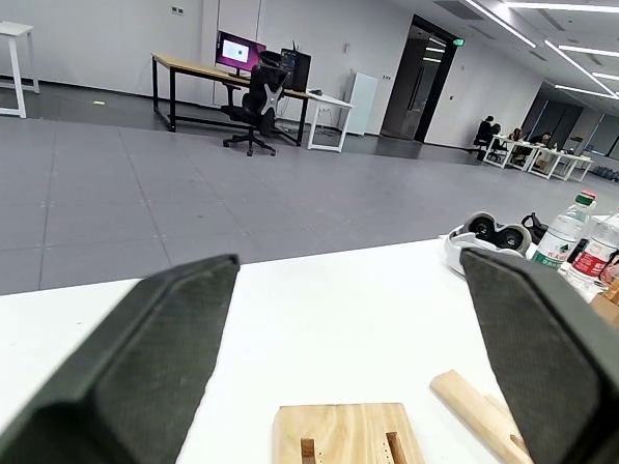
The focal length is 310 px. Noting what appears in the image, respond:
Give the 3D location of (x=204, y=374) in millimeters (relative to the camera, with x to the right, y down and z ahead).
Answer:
(-26, 36, 79)

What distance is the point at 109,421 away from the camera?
5.0 cm

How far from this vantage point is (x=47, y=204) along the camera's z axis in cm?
174.4

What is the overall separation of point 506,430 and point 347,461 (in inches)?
7.28

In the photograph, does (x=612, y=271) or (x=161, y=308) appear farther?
(x=612, y=271)

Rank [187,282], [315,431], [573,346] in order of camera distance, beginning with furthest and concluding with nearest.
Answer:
[315,431], [187,282], [573,346]

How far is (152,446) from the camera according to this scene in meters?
0.06

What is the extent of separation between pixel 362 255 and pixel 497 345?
56.1cm

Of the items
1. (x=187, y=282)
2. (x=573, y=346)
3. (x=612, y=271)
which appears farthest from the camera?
(x=612, y=271)

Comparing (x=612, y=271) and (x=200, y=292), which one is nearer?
(x=200, y=292)

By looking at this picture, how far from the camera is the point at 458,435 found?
0.31 metres

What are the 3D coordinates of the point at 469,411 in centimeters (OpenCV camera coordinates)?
(17.5, 19.9, 32.4)

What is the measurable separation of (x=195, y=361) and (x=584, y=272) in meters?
1.01

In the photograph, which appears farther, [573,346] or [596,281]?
[596,281]

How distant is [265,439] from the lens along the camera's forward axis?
0.927ft

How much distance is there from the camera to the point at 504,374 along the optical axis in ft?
0.23

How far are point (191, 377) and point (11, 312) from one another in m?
0.39

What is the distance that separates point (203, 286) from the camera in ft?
0.26

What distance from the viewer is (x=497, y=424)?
310 mm

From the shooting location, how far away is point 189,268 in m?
0.08

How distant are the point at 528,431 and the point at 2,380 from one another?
1.299 ft

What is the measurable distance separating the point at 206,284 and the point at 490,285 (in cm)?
7.3

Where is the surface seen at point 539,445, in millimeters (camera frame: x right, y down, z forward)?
(46, 43, 57)
